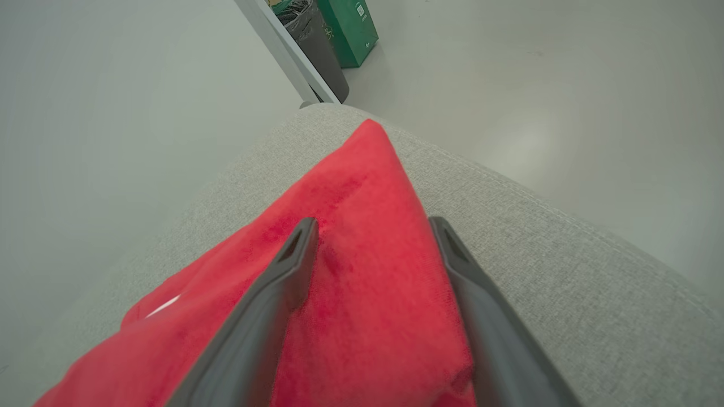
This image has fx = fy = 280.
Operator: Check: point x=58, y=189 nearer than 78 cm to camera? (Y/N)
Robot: Y
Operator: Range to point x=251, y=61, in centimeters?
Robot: Around 53.5 cm
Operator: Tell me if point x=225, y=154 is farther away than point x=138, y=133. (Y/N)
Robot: Y
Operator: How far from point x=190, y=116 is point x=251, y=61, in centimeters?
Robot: Around 15.7 cm
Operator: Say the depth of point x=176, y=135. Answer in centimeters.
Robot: Around 52.9 cm
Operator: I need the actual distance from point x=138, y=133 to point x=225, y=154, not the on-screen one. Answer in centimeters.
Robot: Around 15.4 cm
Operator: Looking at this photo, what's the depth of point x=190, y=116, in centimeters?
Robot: Around 52.6 cm
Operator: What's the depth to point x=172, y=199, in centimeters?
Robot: Around 57.9 cm
